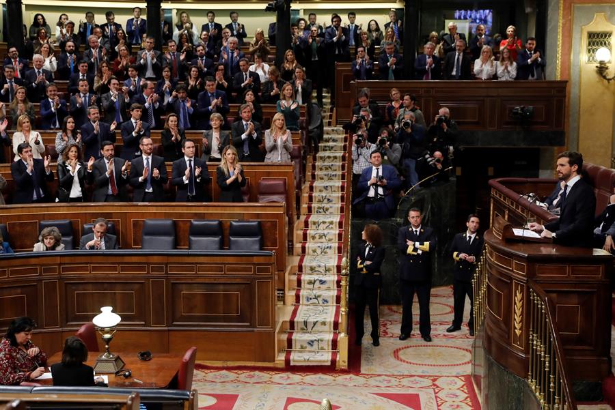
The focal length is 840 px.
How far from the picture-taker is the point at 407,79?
1308 centimetres

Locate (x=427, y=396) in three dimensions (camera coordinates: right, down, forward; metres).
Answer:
(0.98, 1.57, 6.89)

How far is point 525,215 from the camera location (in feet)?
25.0

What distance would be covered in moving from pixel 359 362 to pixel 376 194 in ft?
8.50

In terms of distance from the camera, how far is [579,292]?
17.2 ft

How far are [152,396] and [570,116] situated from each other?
10.1m

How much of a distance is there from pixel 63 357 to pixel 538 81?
30.5ft

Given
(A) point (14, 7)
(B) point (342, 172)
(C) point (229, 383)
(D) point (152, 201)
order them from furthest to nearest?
(A) point (14, 7), (B) point (342, 172), (D) point (152, 201), (C) point (229, 383)

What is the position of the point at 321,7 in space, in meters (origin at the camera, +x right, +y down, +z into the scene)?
(0.29, -4.12, 17.61)

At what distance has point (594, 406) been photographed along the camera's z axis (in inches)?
205

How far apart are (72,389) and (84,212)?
440cm

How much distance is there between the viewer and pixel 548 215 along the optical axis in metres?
6.71

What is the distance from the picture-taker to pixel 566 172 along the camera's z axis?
5457mm

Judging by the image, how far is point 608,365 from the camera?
5270 millimetres

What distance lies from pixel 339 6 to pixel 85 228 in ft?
35.0

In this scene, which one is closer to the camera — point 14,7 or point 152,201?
point 152,201

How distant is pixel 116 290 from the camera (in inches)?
301

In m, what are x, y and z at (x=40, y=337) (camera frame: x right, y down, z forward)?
(-2.38, 1.18, 7.52)

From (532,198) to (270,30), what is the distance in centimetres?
864

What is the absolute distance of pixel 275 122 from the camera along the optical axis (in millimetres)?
9695

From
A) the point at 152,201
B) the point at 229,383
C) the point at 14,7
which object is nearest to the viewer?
the point at 229,383

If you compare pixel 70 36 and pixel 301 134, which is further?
pixel 70 36

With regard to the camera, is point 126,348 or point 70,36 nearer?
point 126,348
